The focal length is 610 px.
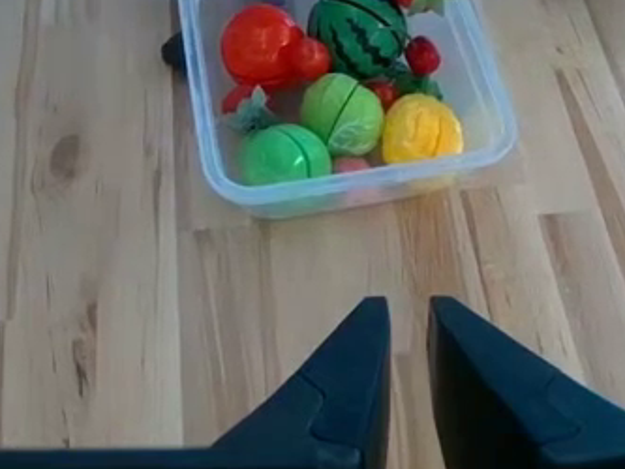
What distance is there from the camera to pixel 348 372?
7.5 centimetres

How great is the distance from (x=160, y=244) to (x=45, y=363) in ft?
0.300

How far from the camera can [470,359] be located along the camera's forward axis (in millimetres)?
78

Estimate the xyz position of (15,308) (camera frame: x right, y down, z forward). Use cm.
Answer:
(-17.1, 4.3, 36.3)

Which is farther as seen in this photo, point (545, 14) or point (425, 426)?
point (545, 14)

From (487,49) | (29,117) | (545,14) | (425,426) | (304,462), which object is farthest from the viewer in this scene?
(545,14)

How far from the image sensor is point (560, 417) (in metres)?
0.063

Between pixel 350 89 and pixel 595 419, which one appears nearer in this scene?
pixel 595 419

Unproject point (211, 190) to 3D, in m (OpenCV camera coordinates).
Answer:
(-0.065, -0.029, 0.398)

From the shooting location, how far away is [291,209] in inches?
14.40

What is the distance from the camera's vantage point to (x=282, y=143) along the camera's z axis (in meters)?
0.365

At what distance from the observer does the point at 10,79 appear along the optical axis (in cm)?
43.1

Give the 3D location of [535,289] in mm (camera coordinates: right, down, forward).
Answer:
(141, 35, 375)

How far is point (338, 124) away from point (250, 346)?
0.142m

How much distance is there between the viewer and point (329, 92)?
372 mm

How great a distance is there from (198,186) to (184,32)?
0.096 metres

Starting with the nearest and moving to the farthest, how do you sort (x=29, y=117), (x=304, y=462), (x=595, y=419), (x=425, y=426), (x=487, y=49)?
1. (x=304, y=462)
2. (x=595, y=419)
3. (x=425, y=426)
4. (x=487, y=49)
5. (x=29, y=117)

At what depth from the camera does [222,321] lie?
36.2 centimetres

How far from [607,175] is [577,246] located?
64 mm

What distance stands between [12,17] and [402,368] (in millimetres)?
377

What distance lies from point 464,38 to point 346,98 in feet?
0.291

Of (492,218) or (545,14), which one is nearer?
(492,218)

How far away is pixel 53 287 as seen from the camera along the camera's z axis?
369 millimetres
